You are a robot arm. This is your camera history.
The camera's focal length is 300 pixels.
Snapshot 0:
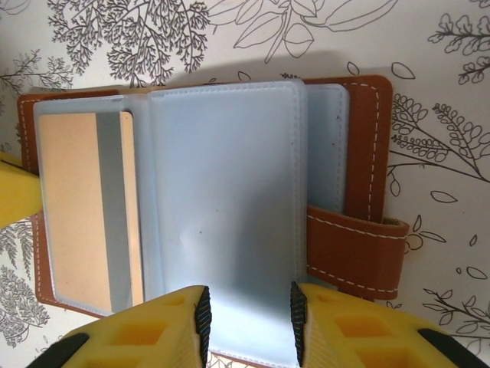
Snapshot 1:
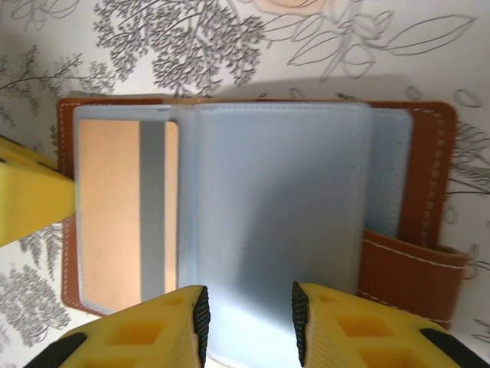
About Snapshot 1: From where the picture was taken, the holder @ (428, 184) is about 0.086 m away.
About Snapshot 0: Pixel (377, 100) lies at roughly 0.082 m from the camera.
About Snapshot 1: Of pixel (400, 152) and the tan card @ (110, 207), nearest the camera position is pixel (400, 152).
